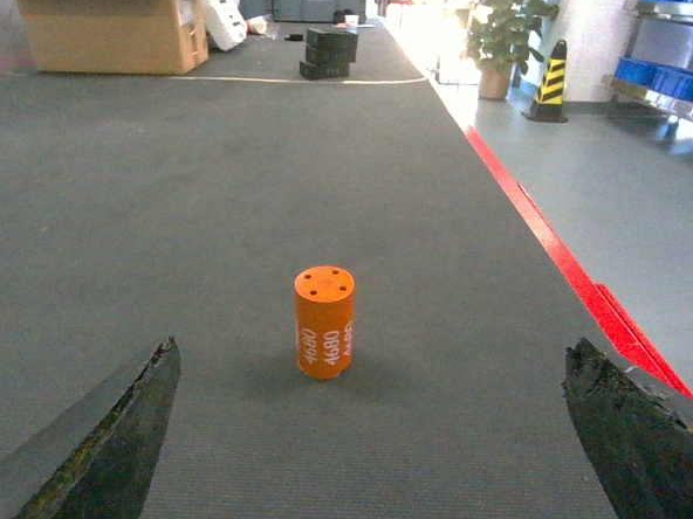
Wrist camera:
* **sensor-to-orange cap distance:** 13.5in
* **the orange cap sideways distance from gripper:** left 0.5in
